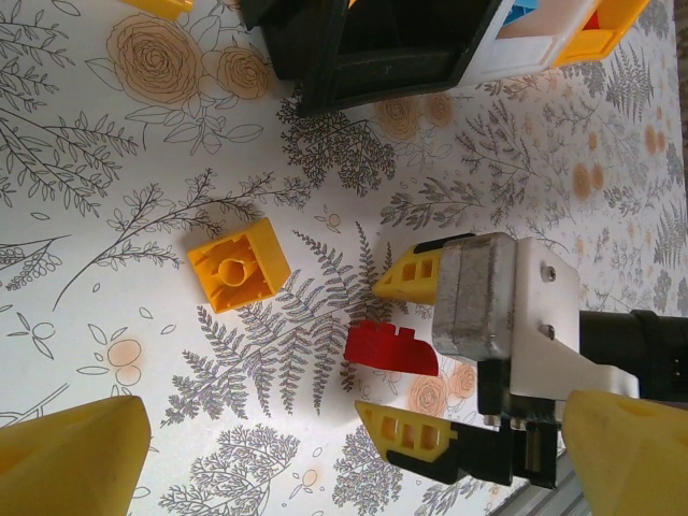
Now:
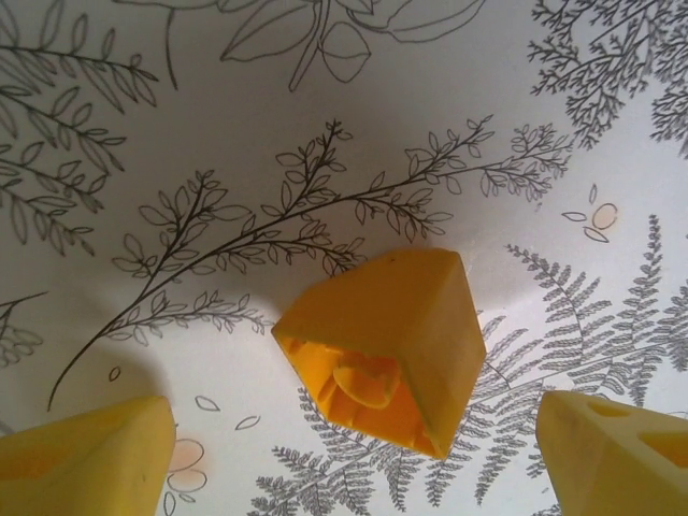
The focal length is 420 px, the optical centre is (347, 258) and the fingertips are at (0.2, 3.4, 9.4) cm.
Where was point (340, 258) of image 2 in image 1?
[215, 229]
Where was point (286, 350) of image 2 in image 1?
[194, 264]
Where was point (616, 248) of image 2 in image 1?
[345, 237]
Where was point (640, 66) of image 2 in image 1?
[327, 158]
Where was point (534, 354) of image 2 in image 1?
[322, 295]
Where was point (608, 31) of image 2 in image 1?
[311, 145]
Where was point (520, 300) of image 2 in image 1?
[306, 261]
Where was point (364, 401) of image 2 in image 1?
[234, 283]
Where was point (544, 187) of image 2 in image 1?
[302, 203]
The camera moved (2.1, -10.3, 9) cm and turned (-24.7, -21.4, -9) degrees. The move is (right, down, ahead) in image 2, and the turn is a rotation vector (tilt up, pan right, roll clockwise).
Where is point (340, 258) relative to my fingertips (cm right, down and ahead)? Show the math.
Same point in image 1: (215, 229)
Lens distortion: small
Without the rotation = (215, 229) rotated by (24.7, 21.4, 9) degrees = (393, 23)
Shift in y = 23 − 258 = -235 px
Pixels from centre = 23 − 258 = -235 px
Depth = (focal length × move down − pixels from centre × move ahead) / shift = (420 × (-10.3) − (-235) × 9) / (-235) = (-4326 − (-2115)) / (-235) = -2211 / (-235) = 9.4 cm
Right of the camera = (x − centre x) × depth / focal length = (340 − 347) × 9.4 / 420 = -0.2 cm
Down from the camera = (y − centre y) × depth / focal length = (258 − 258) × 9.4 / 420 = 0.0 cm
From the fingertips = (right, down, depth) − fingertips = (-0.2, 0.0, 9.4) − (0.2, 3.4, 9.4) = (-0.4, -3.4, 0.0) cm
Is that point where the fingertips would close? no
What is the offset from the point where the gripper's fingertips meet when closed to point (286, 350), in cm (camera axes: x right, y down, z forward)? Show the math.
Same point in image 1: (194, 264)
Lens distortion: small
Without the rotation = (194, 264) rotated by (24.7, 21.4, 9) degrees = (368, 63)
Shift in y = 63 − 350 = -287 px
Pixels from centre = 63 − 258 = -195 px
Depth = (focal length × move down − pixels from centre × move ahead) / shift = (420 × (-10.3) − (-195) × 9) / (-287) = (-4326 − (-1755)) / (-287) = -2571 / (-287) = 9.0 cm
Right of the camera = (x − centre x) × depth / focal length = (286 − 347) × 9.0 / 420 = -1.3 cm
Down from the camera = (y − centre y) × depth / focal length = (350 − 258) × 9.0 / 420 = 2.0 cm
From the fingertips = (right, down, depth) − fingertips = (-1.3, 2.0, 9.0) − (0.2, 3.4, 9.4) = (-1.5, -1.4, -0.4) cm
Is that point where the fingertips would close? maybe
